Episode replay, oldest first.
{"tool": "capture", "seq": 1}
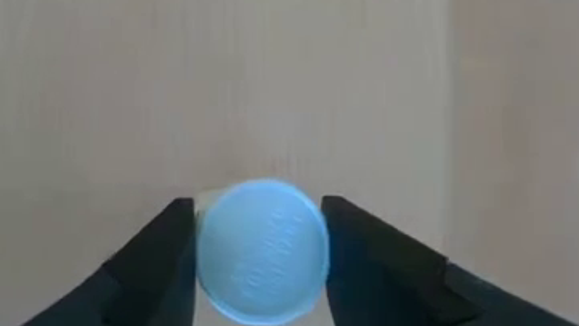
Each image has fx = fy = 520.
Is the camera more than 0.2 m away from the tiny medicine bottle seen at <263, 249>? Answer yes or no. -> no
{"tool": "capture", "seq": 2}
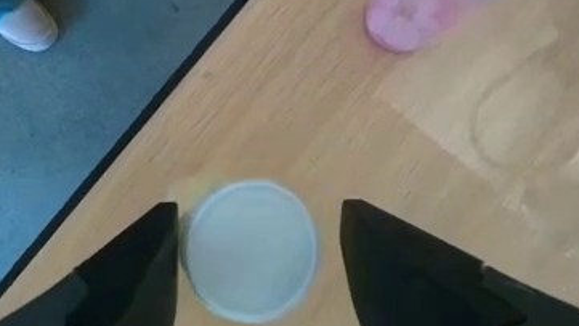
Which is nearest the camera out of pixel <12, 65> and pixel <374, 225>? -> Pixel <374, 225> is the nearer one.
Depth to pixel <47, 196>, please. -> About 1.009 m from the camera.
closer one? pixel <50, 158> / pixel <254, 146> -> Pixel <254, 146> is the nearer one.
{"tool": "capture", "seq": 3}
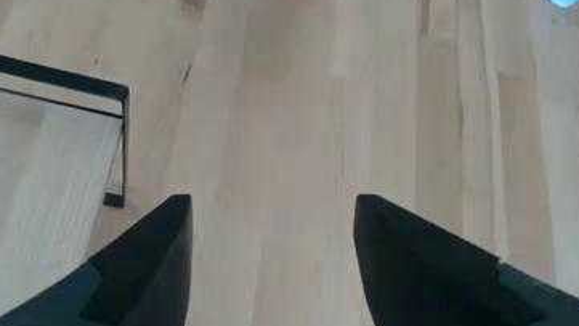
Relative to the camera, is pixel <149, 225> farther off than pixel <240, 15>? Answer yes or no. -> no
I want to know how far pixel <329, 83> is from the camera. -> Maybe 0.541 m.
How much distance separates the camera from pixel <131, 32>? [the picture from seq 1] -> 0.152 m.
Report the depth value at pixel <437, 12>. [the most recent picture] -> It's about 0.619 m away.
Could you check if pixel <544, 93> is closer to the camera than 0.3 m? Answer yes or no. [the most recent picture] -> no
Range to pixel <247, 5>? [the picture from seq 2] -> It's 0.159 m away.
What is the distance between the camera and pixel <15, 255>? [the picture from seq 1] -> It's roughly 0.143 m from the lens.
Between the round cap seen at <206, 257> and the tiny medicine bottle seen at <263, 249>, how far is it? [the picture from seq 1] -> It's about 0.010 m.
